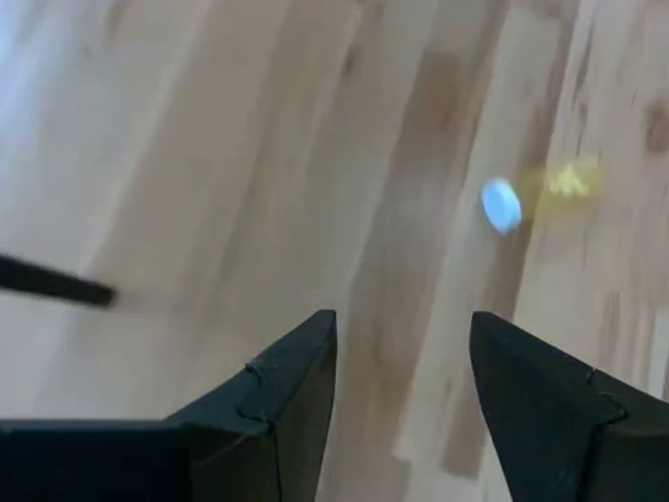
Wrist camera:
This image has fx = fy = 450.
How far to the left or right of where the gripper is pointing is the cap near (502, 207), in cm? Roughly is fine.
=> right by 6
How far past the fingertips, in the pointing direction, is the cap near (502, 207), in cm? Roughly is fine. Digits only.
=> 14
